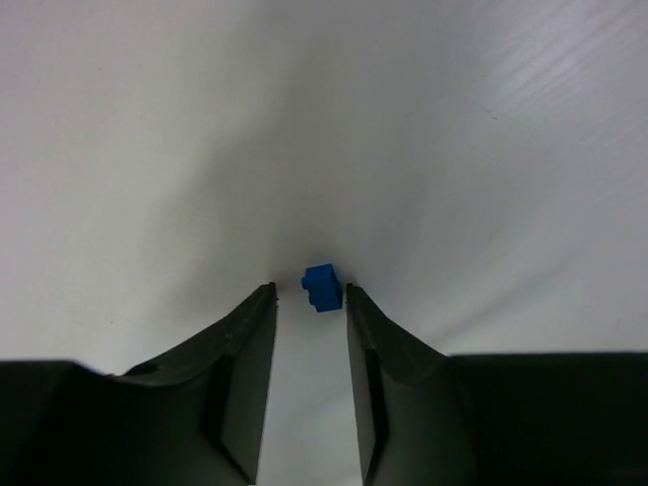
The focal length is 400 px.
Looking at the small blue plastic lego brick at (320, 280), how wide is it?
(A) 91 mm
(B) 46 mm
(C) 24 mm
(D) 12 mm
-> D
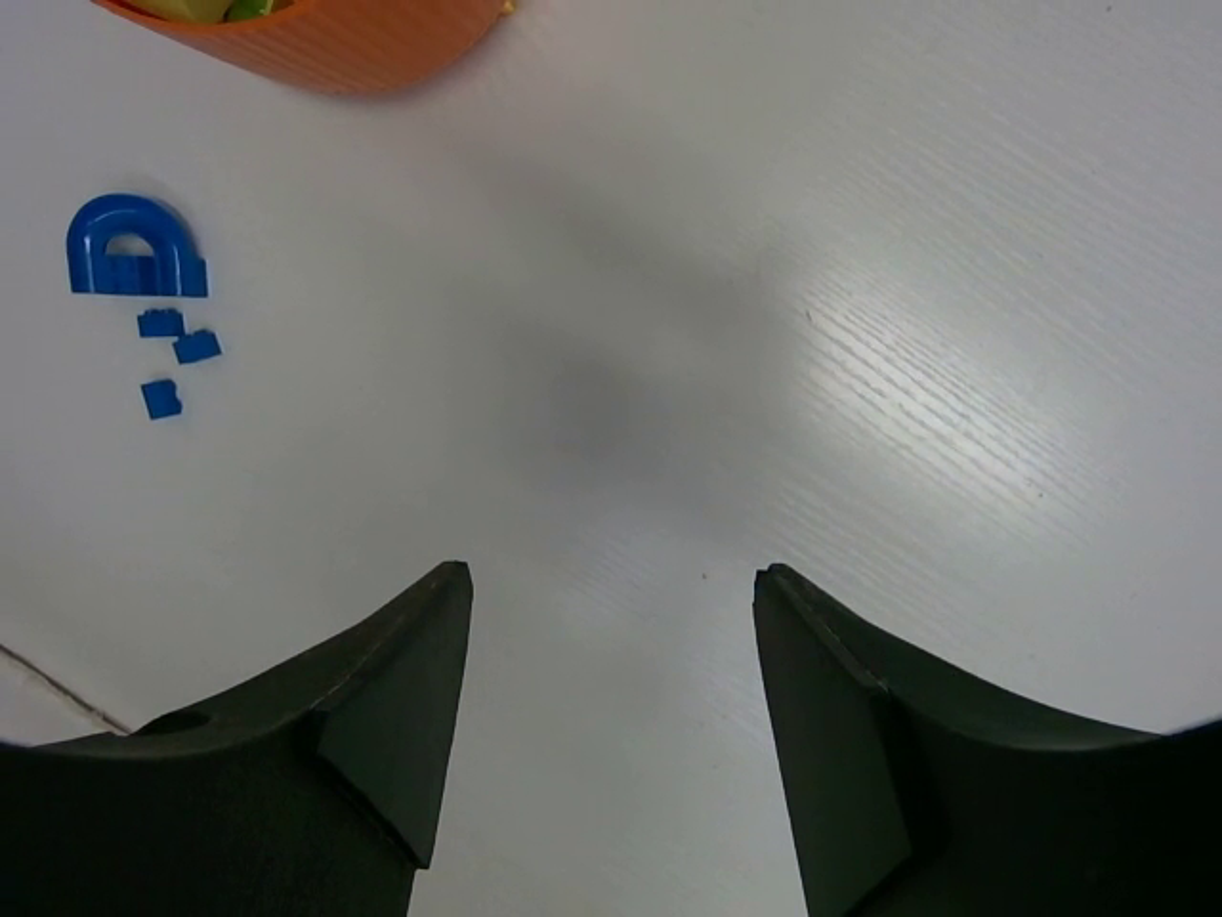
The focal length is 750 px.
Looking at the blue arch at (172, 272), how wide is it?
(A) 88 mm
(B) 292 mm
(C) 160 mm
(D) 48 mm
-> D
